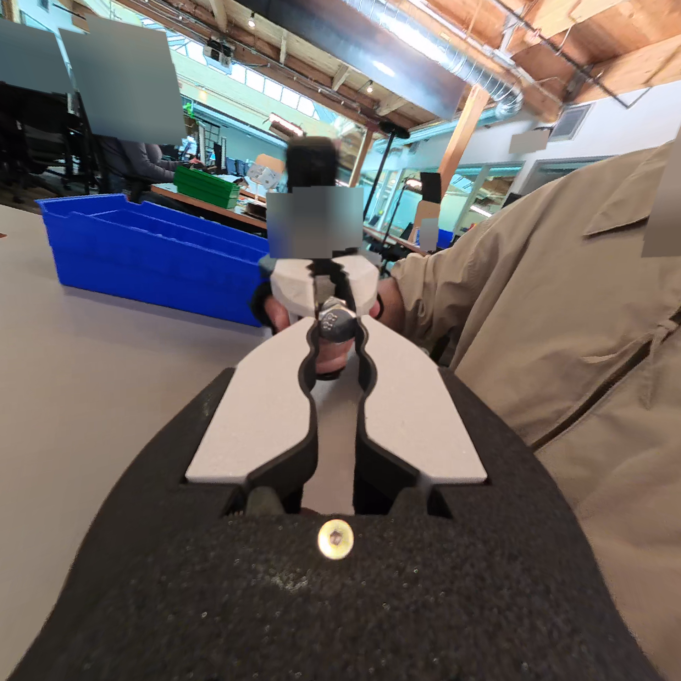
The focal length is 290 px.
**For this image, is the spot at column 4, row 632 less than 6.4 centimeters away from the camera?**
no

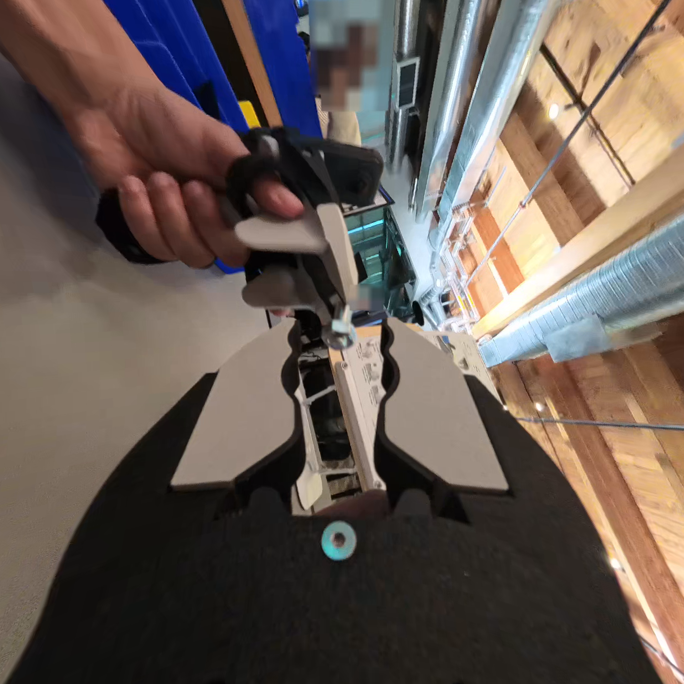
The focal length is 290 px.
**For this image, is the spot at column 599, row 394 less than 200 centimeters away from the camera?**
no

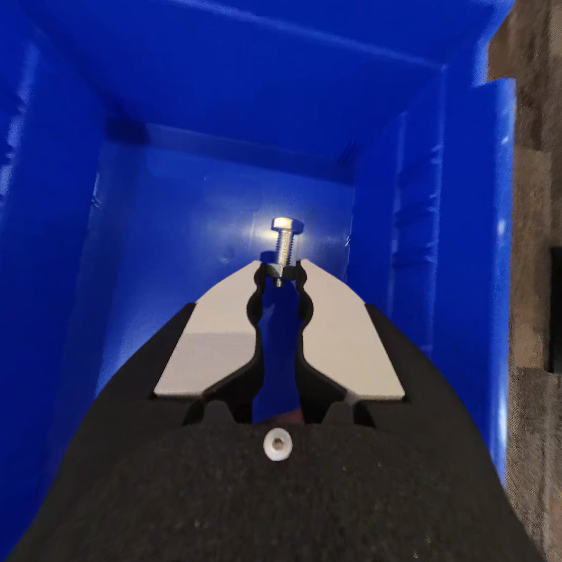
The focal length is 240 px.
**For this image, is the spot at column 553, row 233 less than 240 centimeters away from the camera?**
yes

